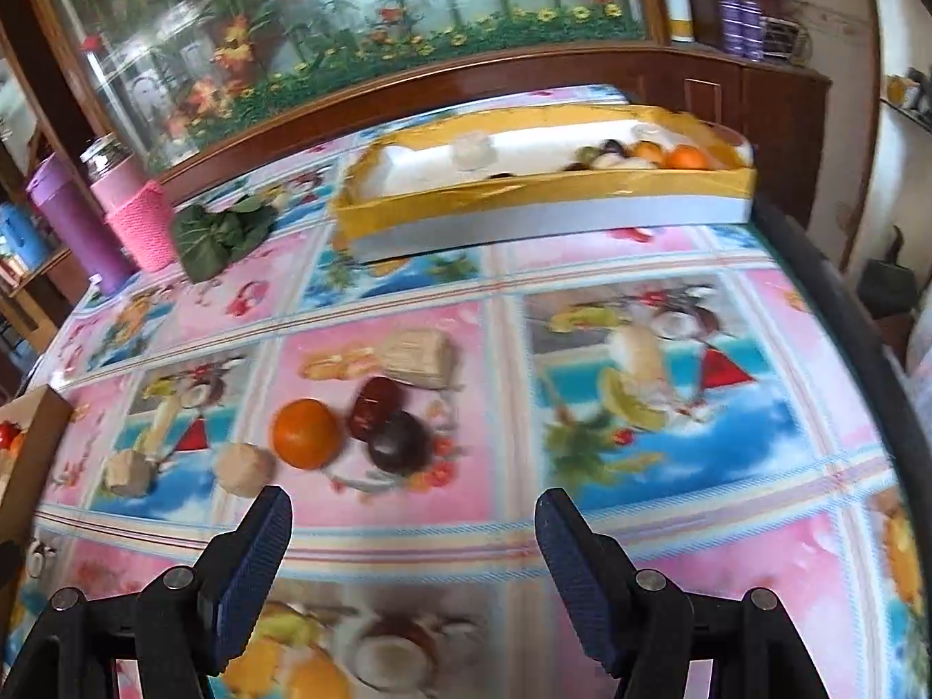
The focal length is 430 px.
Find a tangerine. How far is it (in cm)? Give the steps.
Pixel: (308, 435)
Edges: (285, 404), (325, 464)
Apparent size = √((325 − 285)² + (464 − 404)²) = 72 px
Physical size ≈ 3.3 cm
Distance = focal length × physical size ÷ apparent size = 430 × 3.3 ÷ 72 = 19.7 cm
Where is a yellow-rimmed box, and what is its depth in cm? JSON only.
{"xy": [404, 201], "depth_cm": 24.3}
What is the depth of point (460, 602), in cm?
13.9
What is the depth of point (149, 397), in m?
0.28
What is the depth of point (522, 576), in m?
0.14
